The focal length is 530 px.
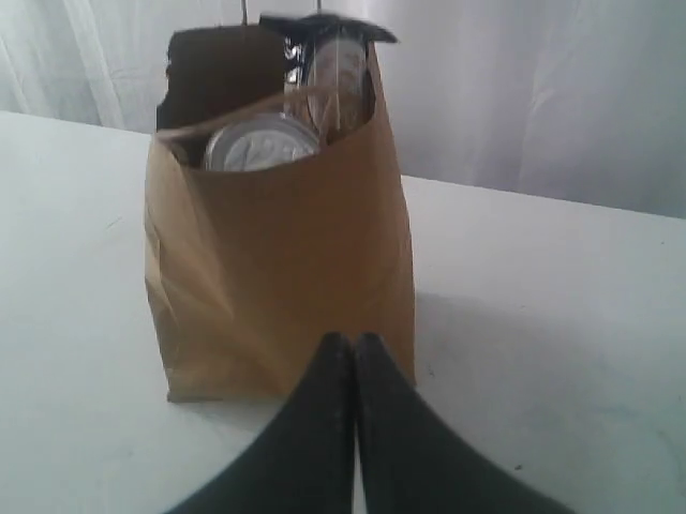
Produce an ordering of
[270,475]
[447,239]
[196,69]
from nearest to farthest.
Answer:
[270,475], [196,69], [447,239]

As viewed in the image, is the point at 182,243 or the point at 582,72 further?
the point at 582,72

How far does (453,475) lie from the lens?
6.6cm

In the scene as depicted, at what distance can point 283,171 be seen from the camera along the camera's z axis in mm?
265

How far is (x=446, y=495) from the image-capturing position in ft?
0.20

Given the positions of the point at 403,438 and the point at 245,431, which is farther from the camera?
the point at 245,431

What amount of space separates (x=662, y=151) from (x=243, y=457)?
31.65 inches

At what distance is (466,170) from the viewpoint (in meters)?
0.85

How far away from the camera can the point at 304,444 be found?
0.07 m

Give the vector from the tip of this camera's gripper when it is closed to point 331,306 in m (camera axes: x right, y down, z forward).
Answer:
(-0.008, 0.013, 0.217)

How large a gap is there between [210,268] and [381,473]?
0.897ft

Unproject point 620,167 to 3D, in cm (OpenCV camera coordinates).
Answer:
(39.6, -9.5, 75.7)

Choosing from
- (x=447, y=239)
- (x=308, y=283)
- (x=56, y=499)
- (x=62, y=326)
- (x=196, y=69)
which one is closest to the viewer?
(x=308, y=283)

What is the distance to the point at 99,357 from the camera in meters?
0.49

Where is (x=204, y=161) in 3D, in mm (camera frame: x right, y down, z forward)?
(-74, -39, 285)

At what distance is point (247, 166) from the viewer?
0.29 m

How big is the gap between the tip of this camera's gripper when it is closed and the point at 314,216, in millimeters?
174

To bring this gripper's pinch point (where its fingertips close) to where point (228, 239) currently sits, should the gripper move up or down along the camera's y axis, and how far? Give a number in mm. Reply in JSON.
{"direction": "up", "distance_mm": 31}

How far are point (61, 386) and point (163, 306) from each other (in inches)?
5.97

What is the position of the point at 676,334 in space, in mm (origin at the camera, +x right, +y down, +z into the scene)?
(323, 96, 513)

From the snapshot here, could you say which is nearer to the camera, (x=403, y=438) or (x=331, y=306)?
(x=403, y=438)

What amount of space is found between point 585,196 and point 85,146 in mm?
821

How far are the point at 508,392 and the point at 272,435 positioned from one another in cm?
41.6

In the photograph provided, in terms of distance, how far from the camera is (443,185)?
780mm

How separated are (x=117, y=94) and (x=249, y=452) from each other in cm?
116.3

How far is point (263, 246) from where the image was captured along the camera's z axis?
0.30 metres

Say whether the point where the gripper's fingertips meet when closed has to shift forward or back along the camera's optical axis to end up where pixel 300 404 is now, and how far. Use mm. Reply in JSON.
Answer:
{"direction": "back", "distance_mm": 33}
